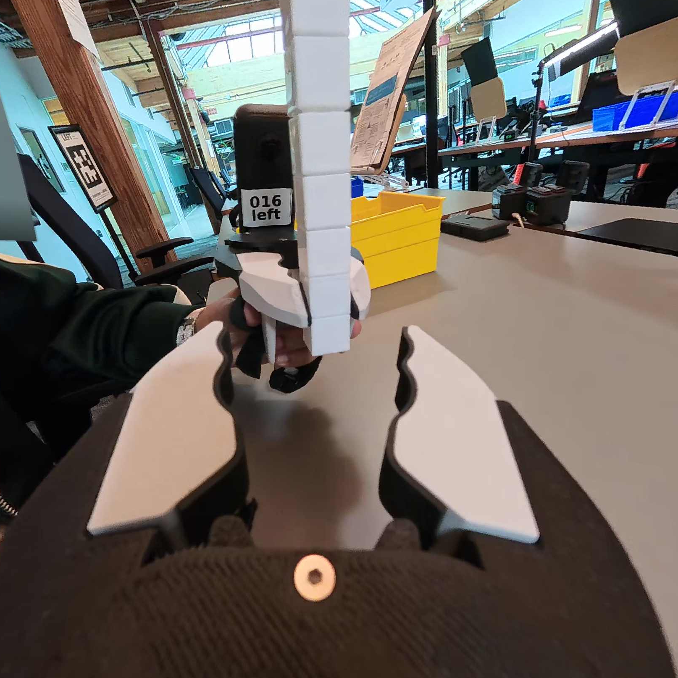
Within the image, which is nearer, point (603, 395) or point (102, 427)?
point (102, 427)

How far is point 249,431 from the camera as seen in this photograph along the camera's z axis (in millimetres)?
279

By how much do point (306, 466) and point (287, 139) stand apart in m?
0.226

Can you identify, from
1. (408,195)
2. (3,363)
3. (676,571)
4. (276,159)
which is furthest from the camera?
(408,195)

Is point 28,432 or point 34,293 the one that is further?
point 34,293

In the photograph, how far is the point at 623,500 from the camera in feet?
0.615

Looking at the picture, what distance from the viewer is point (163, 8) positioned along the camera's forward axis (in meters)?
4.312

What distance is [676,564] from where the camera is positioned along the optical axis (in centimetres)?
15.9

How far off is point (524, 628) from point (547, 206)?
0.693 m

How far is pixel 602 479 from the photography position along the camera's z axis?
20.0cm

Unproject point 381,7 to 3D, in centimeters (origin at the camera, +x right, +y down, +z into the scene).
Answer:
(59.4, -489.3, 513.4)

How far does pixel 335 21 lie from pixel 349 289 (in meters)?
0.090

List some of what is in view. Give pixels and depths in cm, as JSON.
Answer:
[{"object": "column", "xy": [321, 159], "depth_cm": 12.6}]

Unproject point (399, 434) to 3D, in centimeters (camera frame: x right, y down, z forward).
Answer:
(1.4, 2.3, 8.1)

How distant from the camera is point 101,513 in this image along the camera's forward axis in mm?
59

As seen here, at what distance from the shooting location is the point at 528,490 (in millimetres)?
70

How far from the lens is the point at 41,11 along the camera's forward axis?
1.231 meters

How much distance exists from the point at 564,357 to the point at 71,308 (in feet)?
1.560
